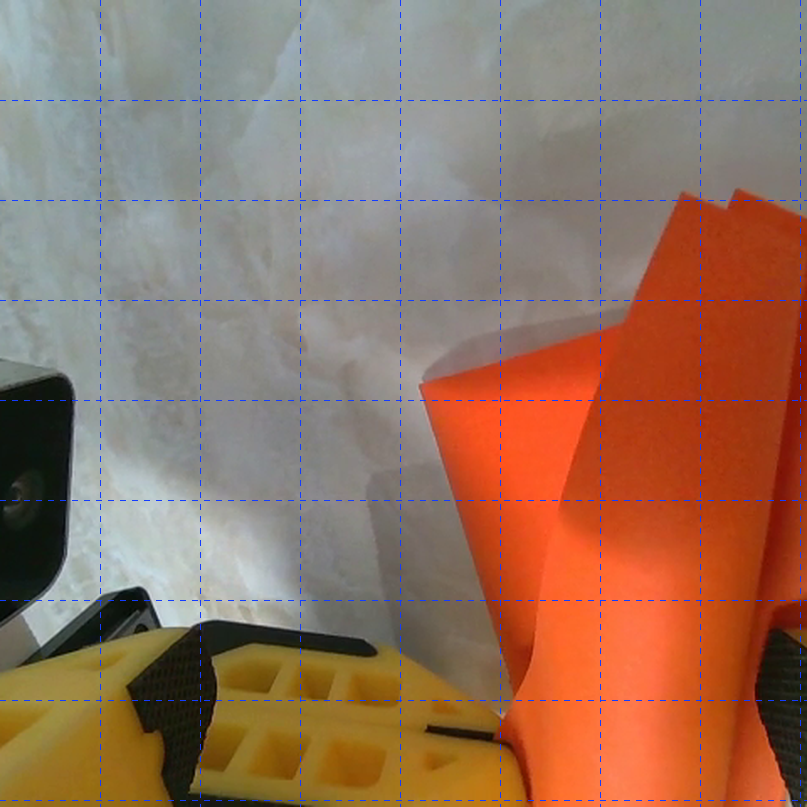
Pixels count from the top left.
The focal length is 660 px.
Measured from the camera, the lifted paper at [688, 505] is 2.9 inches away.
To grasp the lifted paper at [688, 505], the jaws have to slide right.
